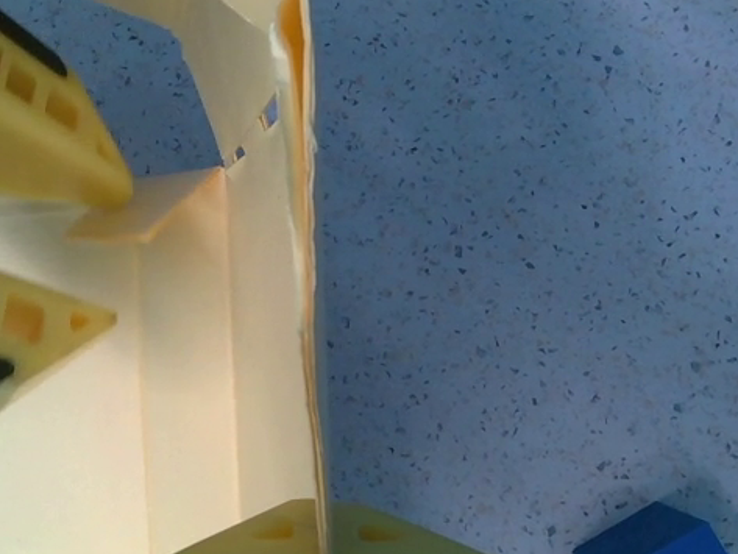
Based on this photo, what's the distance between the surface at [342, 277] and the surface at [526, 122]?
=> 9.7 centimetres.
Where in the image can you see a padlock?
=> I can't tell, because I don't see any padlock.
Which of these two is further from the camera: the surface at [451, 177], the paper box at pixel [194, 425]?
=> The surface at [451, 177].
